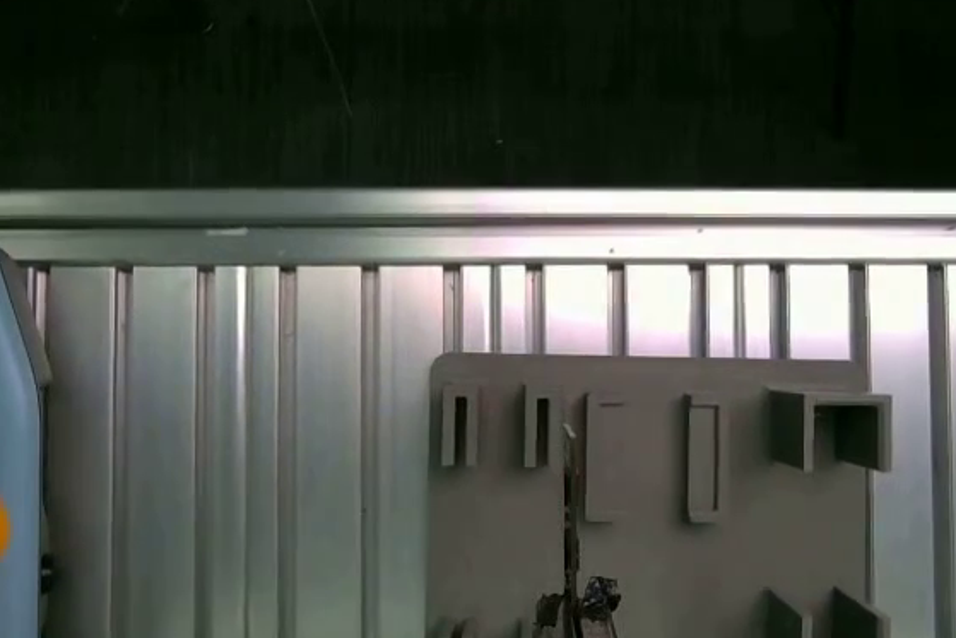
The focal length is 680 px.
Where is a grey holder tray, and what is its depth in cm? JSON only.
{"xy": [729, 467], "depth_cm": 31.8}
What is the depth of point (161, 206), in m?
0.33
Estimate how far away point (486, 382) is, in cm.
32.0
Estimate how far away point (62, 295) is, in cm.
32.1
